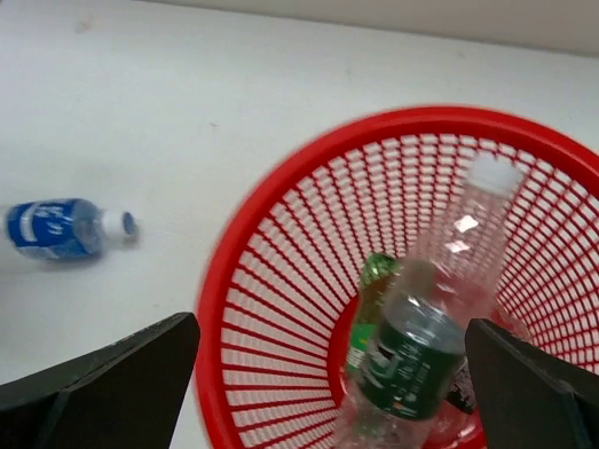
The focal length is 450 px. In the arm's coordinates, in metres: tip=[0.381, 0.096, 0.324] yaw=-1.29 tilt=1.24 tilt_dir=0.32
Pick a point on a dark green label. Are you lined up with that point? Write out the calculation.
Dark green label: pixel (407, 376)
Where the gripper would land if it went straight down: (371, 386)
Offset right in the picture ≈ 0.024 m
Offset up in the picture ≈ 0.004 m
Picture right, in the arm's axes = (cos(yaw), sin(yaw)) = (cos(-1.29), sin(-1.29)) = (0.277, -0.961)
Picture up, in the arm's axes = (-sin(yaw), cos(yaw)) = (0.961, 0.277)
Move = offset right × picture right + offset up × picture up = 0.024 × (0.277, -0.961) + 0.004 × (0.961, 0.277) = (0.010, -0.022) m
Target = tip + move = (0.381, 0.096) + (0.010, -0.022) = (0.391, 0.074) m
Distance to move = √(0.010² + (-0.022)²) = 0.024 m
Lined up (within 0.02 m)? 0.024 ≥ 0.02, so no
